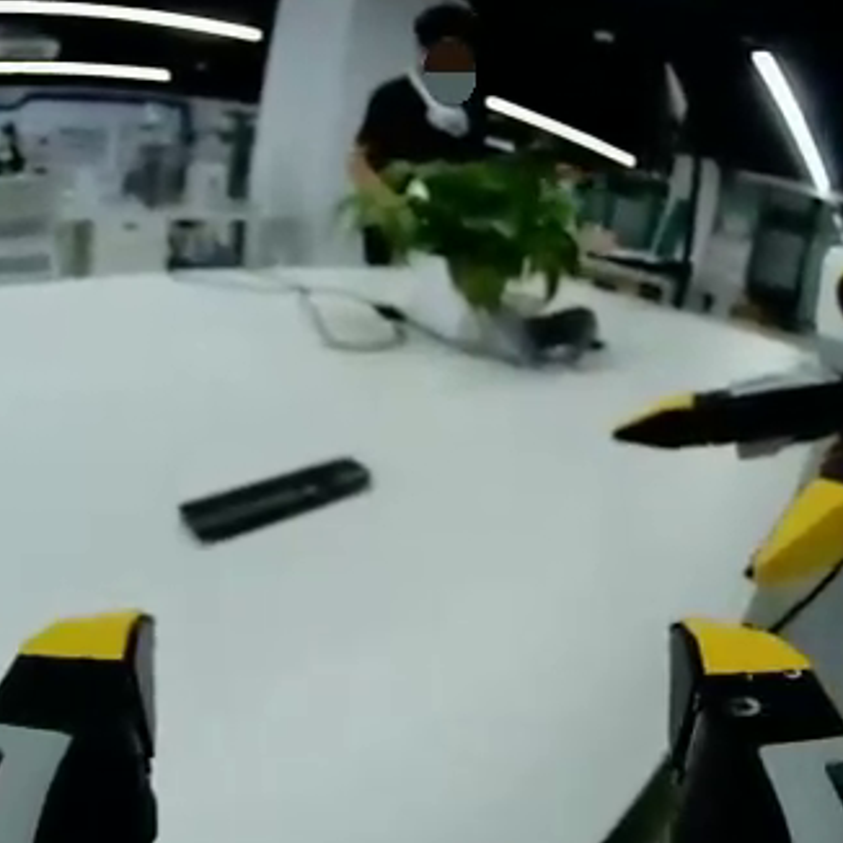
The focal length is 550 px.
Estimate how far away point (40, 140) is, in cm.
303.2
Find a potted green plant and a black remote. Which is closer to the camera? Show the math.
Potted green plant: at (497, 218), depth ≈ 74.0 cm
Black remote: at (249, 508), depth ≈ 34.8 cm
Comparison: 34.8 < 74.0
Closer: black remote
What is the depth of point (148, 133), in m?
3.479
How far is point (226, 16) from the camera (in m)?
3.542
